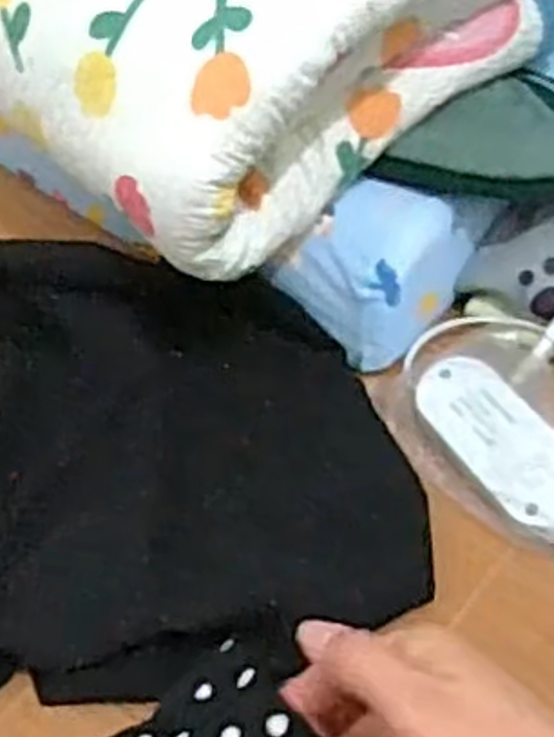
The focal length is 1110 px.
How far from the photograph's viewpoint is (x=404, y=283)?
2.046 feet

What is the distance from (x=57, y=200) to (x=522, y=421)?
0.34m

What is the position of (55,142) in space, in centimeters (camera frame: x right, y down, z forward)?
(-11.8, -12.1, 57.6)

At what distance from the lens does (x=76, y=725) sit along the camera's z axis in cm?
50.8

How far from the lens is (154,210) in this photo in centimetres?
53.8

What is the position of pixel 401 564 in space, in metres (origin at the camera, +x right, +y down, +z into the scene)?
(0.058, 0.092, 0.553)

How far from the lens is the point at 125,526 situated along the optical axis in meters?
0.55

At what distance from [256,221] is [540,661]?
251 mm

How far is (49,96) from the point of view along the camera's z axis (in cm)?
56.6

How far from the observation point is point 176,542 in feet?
1.77

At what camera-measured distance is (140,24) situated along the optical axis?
529mm

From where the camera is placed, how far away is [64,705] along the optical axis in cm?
51.5

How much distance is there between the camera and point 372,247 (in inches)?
24.40

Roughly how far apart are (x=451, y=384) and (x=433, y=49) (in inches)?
7.43

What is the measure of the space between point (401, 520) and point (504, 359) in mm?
121

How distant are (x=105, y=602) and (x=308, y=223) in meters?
0.23

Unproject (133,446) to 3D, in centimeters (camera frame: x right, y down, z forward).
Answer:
(-7.3, 3.9, 55.8)

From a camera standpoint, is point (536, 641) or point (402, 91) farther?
point (402, 91)

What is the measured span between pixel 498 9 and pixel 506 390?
0.23m
